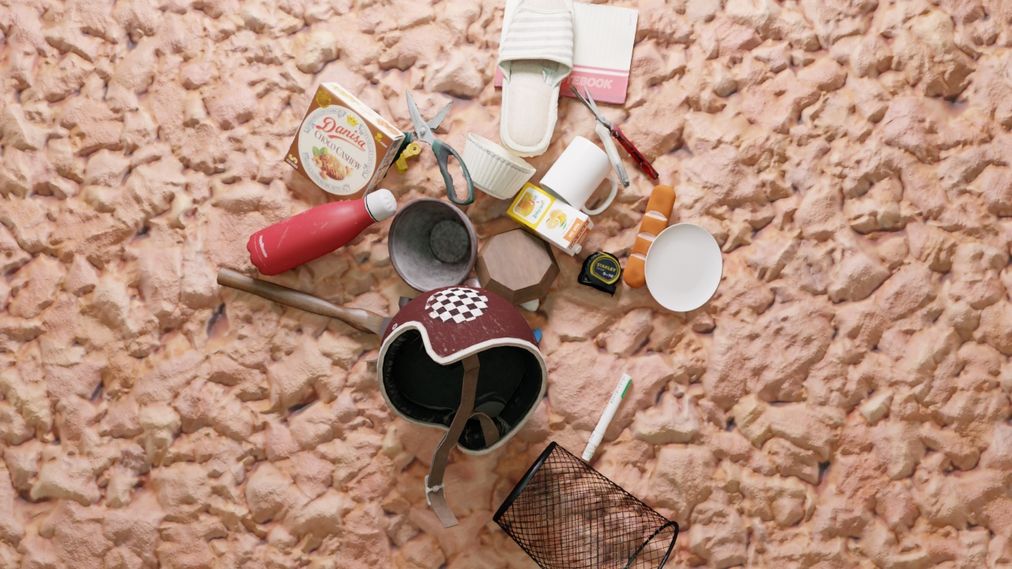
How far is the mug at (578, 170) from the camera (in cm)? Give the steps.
Edge pixels: (557, 159), (612, 201)
Real span across the line of sight ~ 10.6 cm
Span in pixels = sqrt((612 - 557)**2 + (201 - 159)**2) = 69 px
Focal length ~ 730 px
Distance = focal length * real span / span in pixels = 730 * 10.6 / 69 = 112.1 cm
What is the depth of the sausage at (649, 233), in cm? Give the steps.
Edge pixels: (667, 185), (632, 287)
Real span across the line of sight ~ 16.5 cm
Span in pixels = sqrt((667 - 632)**2 + (287 - 185)**2) = 108 px
Distance = focal length * real span / span in pixels = 730 * 16.5 / 108 = 111.5 cm
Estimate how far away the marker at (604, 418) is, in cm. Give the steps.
Edge pixels: (628, 375), (584, 460)
Real span across the line of sight ~ 14.9 cm
Span in pixels = sqrt((628 - 584)**2 + (460 - 375)**2) = 96 px
Distance = focal length * real span / span in pixels = 730 * 14.9 / 96 = 113.3 cm
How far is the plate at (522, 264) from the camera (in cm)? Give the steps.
Edge pixels: (482, 245), (552, 283)
Real span across the line of sight ~ 12.2 cm
Span in pixels = sqrt((552 - 482)**2 + (283 - 245)**2) = 80 px
Distance = focal length * real span / span in pixels = 730 * 12.2 / 80 = 111.3 cm
